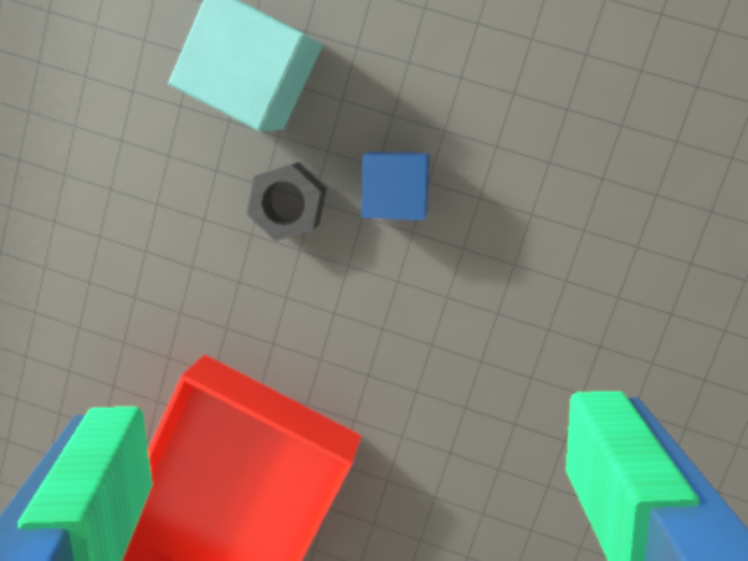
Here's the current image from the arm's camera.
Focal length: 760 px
Question: How distant is the tray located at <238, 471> from the gripper fingertips?
Answer: The gap is 37.2 cm.

Question: How distant is the block located at <244, 62> from the gripper fingertips?
Answer: The gap is 28.7 cm.

Question: How distant is the spot at <415, 338> from the gripper fingertips?
Answer: The gap is 32.2 cm.

Question: How distant is the cube located at <395, 184> from the gripper fingertips?
Answer: The gap is 28.0 cm.

